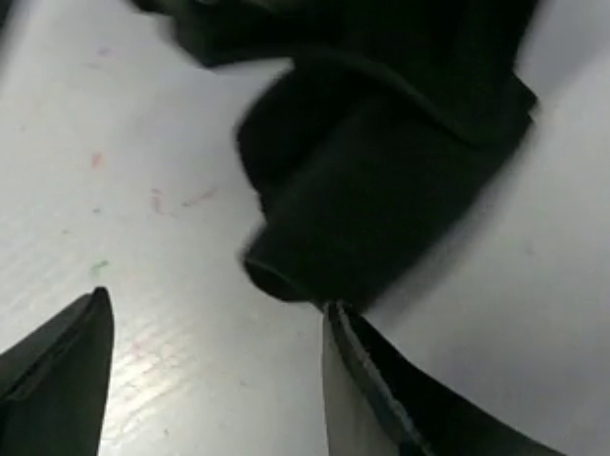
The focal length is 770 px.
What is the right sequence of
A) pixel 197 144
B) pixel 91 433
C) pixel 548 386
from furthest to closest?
pixel 197 144 > pixel 548 386 > pixel 91 433

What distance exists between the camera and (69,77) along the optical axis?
276 mm

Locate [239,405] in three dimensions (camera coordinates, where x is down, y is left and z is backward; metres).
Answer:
(0.058, 0.022, -0.250)

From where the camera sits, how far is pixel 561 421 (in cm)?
24.5

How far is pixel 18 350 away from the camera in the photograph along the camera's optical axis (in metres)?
0.109

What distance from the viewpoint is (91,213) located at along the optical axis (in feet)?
0.871

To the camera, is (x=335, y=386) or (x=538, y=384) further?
(x=538, y=384)

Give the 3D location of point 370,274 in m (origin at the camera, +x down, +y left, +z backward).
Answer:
(0.013, -0.018, -0.221)

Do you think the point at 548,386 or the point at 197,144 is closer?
the point at 548,386

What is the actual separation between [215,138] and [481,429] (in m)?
0.195

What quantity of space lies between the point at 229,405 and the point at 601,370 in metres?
0.118

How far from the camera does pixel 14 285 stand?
26.2cm

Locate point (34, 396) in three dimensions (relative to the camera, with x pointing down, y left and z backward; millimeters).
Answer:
(21, 34, -94)

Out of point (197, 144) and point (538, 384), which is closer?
point (538, 384)

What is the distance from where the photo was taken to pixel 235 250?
0.854 feet

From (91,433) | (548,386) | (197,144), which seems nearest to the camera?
(91,433)

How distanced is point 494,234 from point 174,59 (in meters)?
0.127

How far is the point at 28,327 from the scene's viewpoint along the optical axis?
258 mm

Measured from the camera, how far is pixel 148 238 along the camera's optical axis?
10.34 inches

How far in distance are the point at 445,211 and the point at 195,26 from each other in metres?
0.108

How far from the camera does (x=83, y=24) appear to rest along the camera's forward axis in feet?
0.918

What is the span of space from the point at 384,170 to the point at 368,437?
0.448 ft
